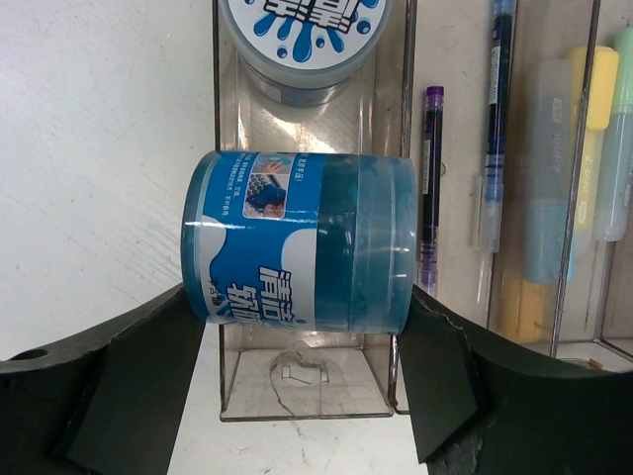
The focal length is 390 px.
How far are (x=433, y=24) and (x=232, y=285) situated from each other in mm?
185

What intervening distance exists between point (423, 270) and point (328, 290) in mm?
131

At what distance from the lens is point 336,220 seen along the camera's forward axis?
10.9 cm

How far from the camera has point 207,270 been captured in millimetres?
114

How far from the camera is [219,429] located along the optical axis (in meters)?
0.242

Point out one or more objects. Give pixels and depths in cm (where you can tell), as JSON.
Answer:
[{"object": "white-lidded jar", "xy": [304, 40], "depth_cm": 13.9}, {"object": "blue jar", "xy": [297, 242], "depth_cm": 11.0}, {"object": "clear tiered tray", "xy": [297, 391]}]

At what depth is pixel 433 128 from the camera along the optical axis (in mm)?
213

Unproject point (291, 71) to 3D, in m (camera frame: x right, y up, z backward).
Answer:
(-0.010, 0.064, -0.143)

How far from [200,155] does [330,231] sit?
0.429 feet

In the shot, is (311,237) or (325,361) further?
(325,361)

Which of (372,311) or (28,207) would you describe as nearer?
(372,311)

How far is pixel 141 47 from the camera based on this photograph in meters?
0.199

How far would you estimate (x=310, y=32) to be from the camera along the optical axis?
5.46 inches

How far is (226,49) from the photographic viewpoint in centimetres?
20.3

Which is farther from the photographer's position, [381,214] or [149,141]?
[149,141]

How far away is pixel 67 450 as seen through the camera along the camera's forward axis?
0.220 ft

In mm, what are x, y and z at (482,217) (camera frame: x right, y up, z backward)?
(98, 15, -228)

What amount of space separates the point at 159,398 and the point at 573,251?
0.224 m
